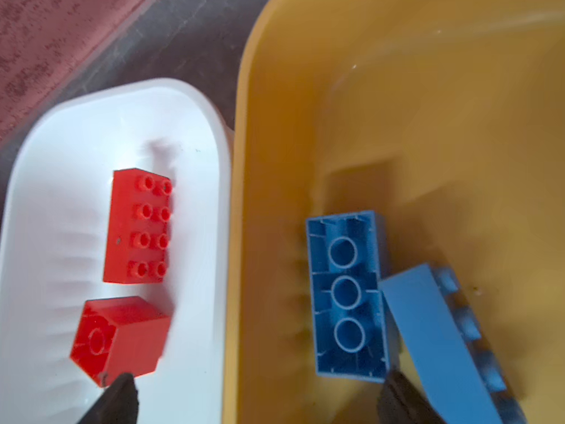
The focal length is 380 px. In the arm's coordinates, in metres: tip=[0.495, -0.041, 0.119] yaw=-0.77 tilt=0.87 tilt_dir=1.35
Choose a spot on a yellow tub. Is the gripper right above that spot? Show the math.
Yellow tub: pixel (535, 4)
Where the gripper would land: (345, 351)
Gap right in the image ~ 0.085 m
Gap up in the image ~ 0.129 m
Image right, in the arm's axes = (cos(yaw), sin(yaw)) = (cos(-0.77), sin(-0.77)) = (0.718, -0.696)
Image up, in the arm's axes = (-sin(yaw), cos(yaw)) = (0.696, 0.718)
Move = gap right * image right + gap up * image up = 0.085 * (0.718, -0.696) + 0.129 * (0.696, 0.718) = (0.151, 0.033) m
New position = tip + move = (0.495, -0.041) + (0.151, 0.033) = (0.646, -0.008) m
Distance to move = sqrt(0.151**2 + 0.033**2) = 0.155 m
Lined up (within 0.02 m)? 0.155 >= 0.02, so no
